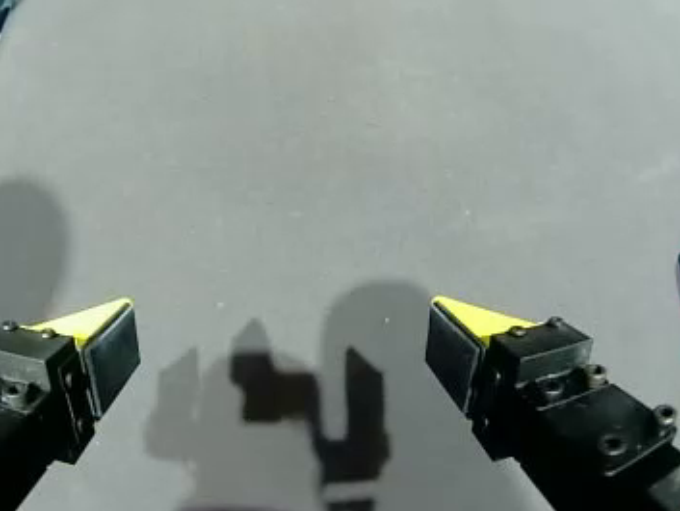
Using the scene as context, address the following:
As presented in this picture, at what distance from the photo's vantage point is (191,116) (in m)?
0.27

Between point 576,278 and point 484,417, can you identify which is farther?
point 576,278

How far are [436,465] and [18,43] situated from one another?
20.27 inches

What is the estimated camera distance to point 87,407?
0.269 ft

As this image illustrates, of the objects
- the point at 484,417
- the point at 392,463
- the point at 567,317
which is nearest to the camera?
the point at 484,417

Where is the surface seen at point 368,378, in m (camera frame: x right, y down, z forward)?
(0.018, 0.073, 0.232)

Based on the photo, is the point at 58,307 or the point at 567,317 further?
the point at 567,317

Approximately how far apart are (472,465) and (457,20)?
346 mm

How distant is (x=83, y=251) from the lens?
9.36 inches

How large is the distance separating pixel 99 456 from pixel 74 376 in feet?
0.61

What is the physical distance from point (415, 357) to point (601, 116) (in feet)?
0.85

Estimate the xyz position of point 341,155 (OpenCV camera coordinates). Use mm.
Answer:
(2, -67, 268)

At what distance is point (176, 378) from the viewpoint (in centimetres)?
22.4

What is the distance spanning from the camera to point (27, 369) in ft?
0.21

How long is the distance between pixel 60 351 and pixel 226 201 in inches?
7.60

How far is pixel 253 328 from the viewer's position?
23.6 centimetres

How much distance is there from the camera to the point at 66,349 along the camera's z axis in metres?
0.07

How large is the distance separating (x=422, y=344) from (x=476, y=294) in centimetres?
4.6

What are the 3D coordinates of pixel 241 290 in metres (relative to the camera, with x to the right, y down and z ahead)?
(-0.058, 0.022, 0.241)

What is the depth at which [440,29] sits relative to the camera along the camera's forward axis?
30.5 cm

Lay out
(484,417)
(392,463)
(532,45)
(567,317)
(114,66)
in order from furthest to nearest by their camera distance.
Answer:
1. (532,45)
2. (114,66)
3. (567,317)
4. (392,463)
5. (484,417)

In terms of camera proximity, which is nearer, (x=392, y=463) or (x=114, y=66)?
(x=392, y=463)

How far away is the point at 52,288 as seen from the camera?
22.9 centimetres
